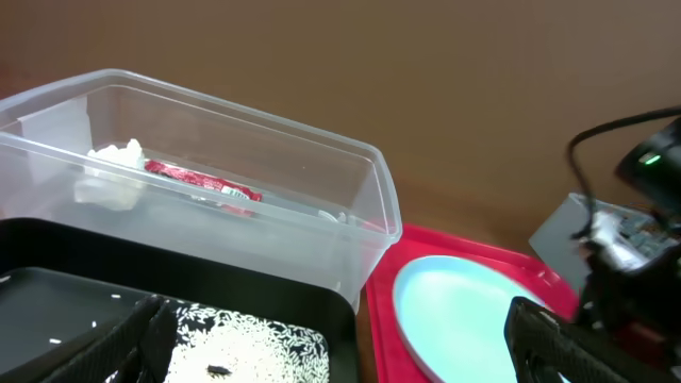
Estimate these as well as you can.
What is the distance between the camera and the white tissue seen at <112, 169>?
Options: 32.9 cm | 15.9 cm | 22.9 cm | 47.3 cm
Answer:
22.9 cm
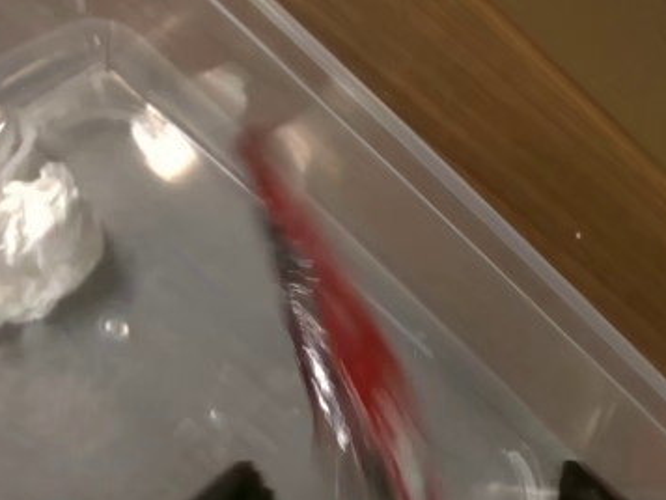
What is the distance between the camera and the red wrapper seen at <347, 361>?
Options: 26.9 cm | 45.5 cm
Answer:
26.9 cm
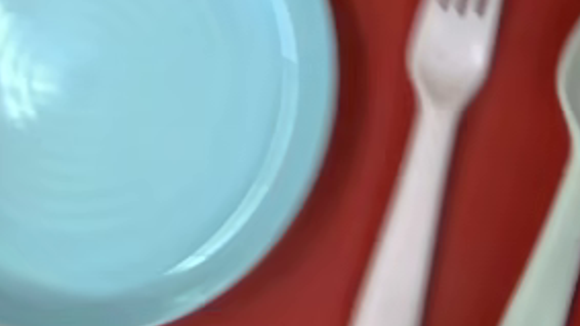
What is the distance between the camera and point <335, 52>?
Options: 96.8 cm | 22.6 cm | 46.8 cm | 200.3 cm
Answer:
22.6 cm
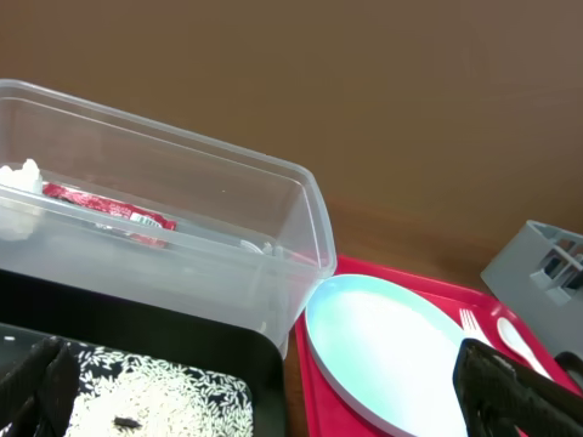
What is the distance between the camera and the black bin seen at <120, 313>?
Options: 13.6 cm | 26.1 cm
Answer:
26.1 cm
